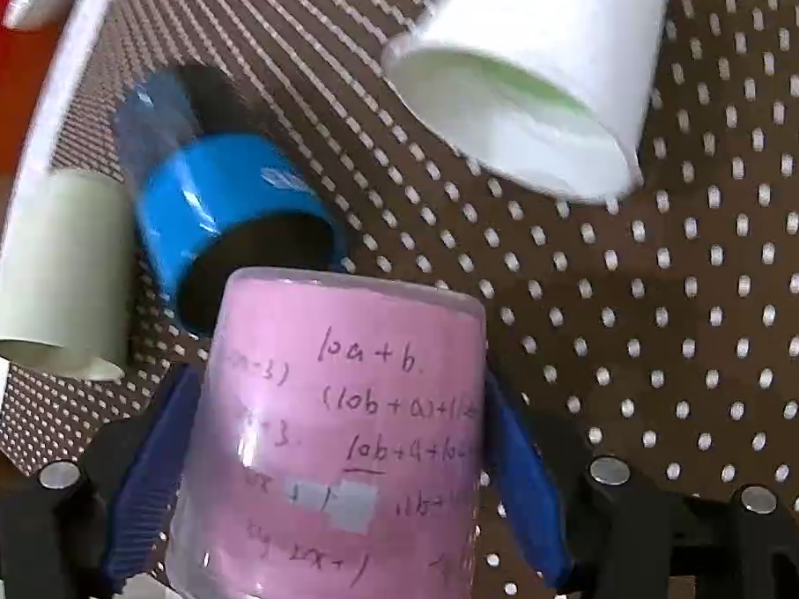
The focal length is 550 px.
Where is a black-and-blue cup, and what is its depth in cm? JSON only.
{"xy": [221, 201], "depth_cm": 17.2}
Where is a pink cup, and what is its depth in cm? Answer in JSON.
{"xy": [329, 495], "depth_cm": 8.0}
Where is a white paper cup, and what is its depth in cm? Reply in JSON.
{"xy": [529, 62], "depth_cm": 10.5}
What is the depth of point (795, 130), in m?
0.115
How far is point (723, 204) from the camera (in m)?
0.127
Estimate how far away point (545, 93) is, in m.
0.169
